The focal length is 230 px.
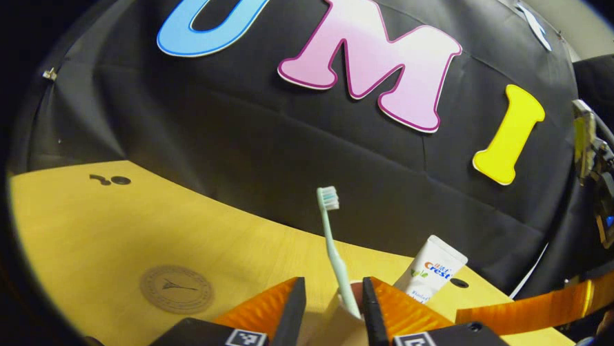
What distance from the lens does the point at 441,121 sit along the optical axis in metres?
0.407

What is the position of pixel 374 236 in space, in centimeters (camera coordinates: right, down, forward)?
(16.0, 17.5, 49.5)

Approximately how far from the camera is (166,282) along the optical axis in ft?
0.639

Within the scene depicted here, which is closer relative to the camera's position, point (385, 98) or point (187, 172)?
point (385, 98)

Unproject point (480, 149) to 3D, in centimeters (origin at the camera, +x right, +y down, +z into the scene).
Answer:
(42.4, -7.2, 42.0)

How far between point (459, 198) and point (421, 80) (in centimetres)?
34.2

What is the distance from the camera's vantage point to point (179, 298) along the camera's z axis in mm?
180

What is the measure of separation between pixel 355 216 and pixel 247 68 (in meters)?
0.431

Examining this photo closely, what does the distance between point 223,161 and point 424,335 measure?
48.1 cm

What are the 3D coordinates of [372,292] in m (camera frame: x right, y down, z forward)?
(0.037, 0.081, 0.110)

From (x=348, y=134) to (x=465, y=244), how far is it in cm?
51.1

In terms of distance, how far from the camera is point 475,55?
358mm

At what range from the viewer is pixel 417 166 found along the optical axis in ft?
1.437

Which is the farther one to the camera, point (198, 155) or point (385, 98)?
point (198, 155)

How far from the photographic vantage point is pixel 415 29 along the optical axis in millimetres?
352

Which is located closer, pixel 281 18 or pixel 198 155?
pixel 281 18

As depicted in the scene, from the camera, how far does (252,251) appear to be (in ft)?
1.149

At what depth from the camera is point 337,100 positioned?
0.405 meters

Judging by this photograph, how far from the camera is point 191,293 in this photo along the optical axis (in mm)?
200

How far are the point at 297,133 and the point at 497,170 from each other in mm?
523

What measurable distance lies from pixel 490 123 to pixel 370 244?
1.563 feet
